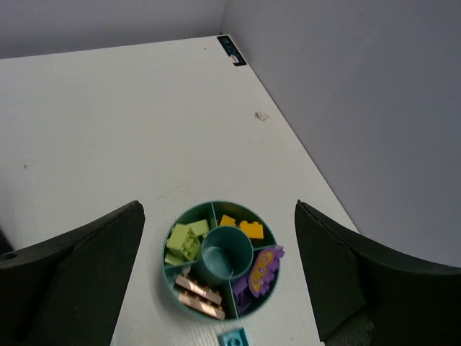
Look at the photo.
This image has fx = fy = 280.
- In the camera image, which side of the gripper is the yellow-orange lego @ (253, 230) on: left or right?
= right
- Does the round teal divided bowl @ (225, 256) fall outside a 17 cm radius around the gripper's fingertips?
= Yes
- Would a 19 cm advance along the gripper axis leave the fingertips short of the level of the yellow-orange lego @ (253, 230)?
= No
